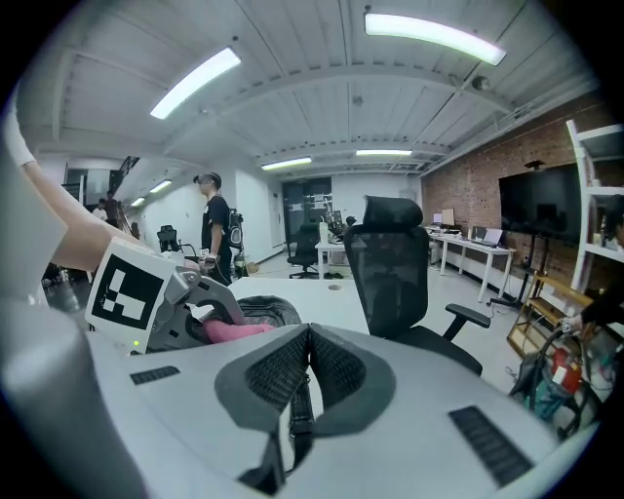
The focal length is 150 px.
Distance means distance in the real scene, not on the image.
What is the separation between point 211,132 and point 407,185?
17.242ft

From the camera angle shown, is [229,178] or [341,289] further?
[229,178]

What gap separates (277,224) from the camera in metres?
4.694

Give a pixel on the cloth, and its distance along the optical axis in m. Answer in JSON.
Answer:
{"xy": [235, 330], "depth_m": 0.163}

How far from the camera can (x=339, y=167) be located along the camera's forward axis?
160.39 inches

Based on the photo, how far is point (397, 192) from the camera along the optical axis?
4.073m

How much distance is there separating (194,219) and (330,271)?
3.562m

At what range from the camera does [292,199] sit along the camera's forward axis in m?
4.663

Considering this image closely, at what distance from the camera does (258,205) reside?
12.212 feet

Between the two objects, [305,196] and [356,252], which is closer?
[356,252]

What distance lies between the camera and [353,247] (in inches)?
23.49

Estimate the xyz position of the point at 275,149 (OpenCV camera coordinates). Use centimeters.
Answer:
(-84.9, -243.6, 303.1)

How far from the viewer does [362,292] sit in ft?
1.947

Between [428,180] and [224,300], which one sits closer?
[224,300]

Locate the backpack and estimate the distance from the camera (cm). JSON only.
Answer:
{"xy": [268, 313], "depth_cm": 37.1}

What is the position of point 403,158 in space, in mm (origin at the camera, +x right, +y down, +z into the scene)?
(2441, -2493, 3147)

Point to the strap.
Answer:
(293,420)

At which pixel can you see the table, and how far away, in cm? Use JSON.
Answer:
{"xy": [312, 293], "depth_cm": 56.0}

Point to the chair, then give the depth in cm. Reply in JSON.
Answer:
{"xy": [390, 258], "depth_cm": 62.5}

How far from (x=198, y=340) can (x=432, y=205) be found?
5.029m

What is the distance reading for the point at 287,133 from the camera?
2.401 meters

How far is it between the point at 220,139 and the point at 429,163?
510.7 centimetres
